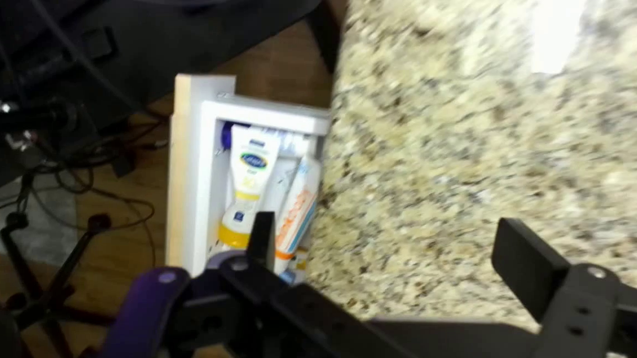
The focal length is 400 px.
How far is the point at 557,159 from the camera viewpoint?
0.336m

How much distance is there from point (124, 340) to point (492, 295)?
0.363m

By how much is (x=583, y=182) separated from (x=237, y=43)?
0.386 metres

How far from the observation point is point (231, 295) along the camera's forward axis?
10.9 cm

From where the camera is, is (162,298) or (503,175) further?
(503,175)

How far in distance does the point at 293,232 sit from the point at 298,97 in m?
0.804

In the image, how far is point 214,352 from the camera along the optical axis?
5.077 feet

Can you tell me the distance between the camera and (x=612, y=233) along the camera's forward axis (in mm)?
341

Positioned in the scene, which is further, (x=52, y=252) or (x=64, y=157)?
(x=52, y=252)

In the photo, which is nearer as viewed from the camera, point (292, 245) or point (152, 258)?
point (292, 245)

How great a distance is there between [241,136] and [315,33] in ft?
2.339

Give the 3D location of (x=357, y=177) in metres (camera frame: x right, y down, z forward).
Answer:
(0.036, -0.001, 0.377)

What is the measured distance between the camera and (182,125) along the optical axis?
444 millimetres

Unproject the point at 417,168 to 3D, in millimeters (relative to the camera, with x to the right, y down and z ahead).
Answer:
(88, -10, 363)

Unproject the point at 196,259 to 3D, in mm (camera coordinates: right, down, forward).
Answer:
(-157, 104, 519)

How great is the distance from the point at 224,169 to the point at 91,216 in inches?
49.94

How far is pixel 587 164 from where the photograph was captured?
1.088 ft

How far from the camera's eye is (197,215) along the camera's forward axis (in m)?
0.499

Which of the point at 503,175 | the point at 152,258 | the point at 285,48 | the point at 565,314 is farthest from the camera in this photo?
the point at 152,258

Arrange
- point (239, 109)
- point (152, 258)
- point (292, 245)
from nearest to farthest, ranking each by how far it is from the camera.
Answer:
point (239, 109)
point (292, 245)
point (152, 258)

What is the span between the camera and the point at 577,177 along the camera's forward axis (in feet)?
1.101

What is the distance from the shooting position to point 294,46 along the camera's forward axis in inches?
47.05

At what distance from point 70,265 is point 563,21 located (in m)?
1.715
